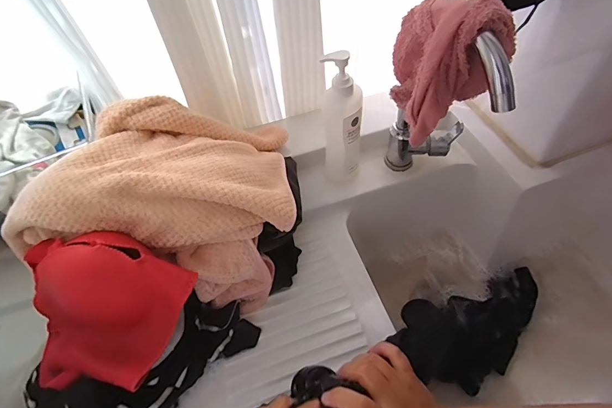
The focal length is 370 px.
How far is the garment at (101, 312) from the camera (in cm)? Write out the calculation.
Endpoints: (32, 274), (197, 275)
Actual size ≈ 17.7 cm
Size in pixels = sqrt((197 - 32)^2 + (275 - 274)^2) = 165 px
Depth = focal length * actual size / size in pixels = 370 * 17.7 / 165 = 39.7 cm
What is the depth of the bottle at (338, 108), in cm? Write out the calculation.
Endpoints: (340, 50), (345, 182)
Actual size ≈ 19.9 cm
Size in pixels = sqrt((345 - 340)^2 + (182 - 50)^2) = 132 px
Depth = focal length * actual size / size in pixels = 370 * 19.9 / 132 = 55.8 cm
